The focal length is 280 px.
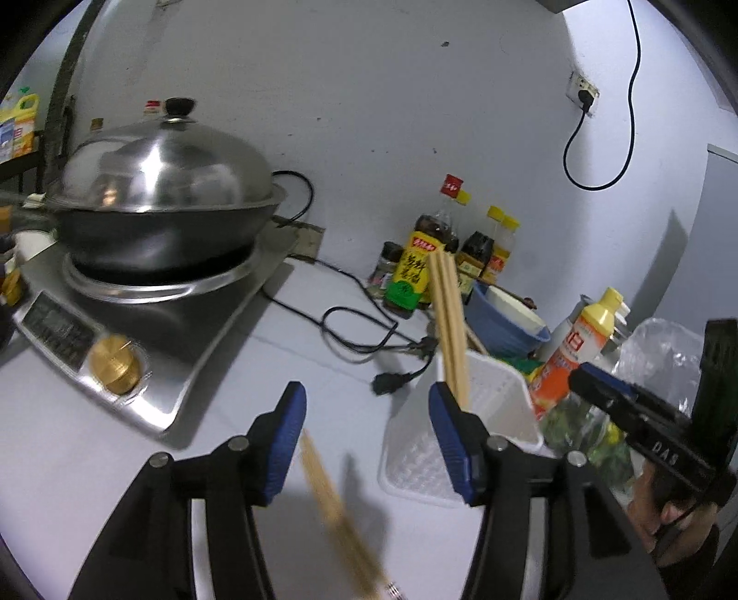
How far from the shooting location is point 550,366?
313 millimetres

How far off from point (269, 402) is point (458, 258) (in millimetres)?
424

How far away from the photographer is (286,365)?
1.056 feet

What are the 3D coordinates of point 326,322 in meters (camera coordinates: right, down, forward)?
(-0.058, 0.011, 0.420)

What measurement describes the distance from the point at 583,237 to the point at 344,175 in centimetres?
59.0

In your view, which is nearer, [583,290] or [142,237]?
[142,237]

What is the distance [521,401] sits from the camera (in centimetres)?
22.5

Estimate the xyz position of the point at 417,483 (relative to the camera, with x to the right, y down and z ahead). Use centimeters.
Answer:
(4.5, 14.6, 21.0)

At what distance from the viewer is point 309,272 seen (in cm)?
53.7

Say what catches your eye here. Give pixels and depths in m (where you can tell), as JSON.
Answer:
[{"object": "lidded wok", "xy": [162, 203]}, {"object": "white desk", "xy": [69, 443]}, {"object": "induction cooker", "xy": [152, 332], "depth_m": 0.185}, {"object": "white perforated utensil holder", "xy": [498, 415], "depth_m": 0.253}]

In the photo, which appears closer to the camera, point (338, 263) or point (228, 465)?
point (228, 465)

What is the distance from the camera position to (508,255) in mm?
526

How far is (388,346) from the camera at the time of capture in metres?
0.41

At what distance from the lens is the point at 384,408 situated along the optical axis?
0.32 m

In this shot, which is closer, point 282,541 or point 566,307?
point 282,541

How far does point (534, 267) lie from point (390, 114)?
18.32 inches

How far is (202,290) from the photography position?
0.24m

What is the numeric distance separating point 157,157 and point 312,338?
11.54 inches
